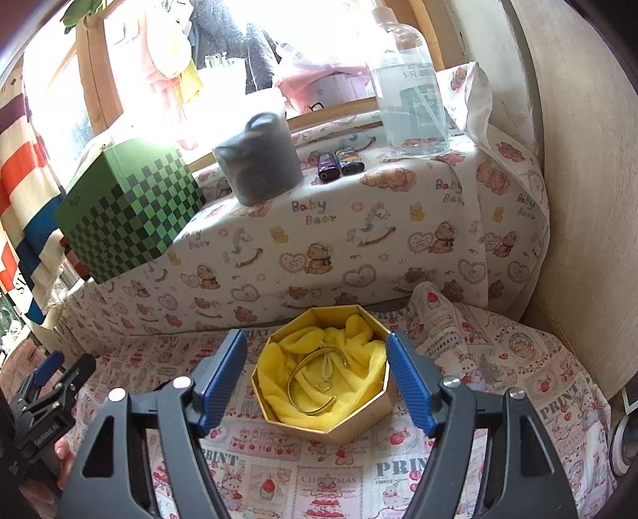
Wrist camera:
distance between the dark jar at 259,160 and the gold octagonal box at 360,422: 23.4 centimeters
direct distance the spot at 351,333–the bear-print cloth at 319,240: 9.3 centimeters
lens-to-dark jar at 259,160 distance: 20.7 centimeters
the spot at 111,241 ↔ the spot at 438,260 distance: 36.9 centimeters
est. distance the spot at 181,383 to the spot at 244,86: 76.3 centimeters
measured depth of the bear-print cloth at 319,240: 23.2 centimeters
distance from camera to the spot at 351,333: 22.0 centimeters
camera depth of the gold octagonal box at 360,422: 14.7 centimeters
